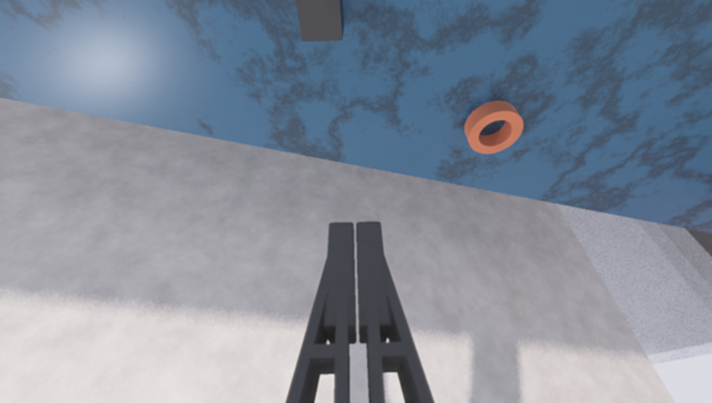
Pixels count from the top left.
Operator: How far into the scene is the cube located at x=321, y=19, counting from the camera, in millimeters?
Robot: Around 195 mm
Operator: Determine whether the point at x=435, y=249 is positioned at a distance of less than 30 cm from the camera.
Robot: No
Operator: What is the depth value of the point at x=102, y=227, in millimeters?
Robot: Around 571 mm
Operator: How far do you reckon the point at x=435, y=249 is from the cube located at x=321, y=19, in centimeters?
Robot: Around 64.3 cm
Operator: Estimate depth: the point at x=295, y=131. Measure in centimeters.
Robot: Around 30.3 cm
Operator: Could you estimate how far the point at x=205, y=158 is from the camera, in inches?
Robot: Around 29.7 in
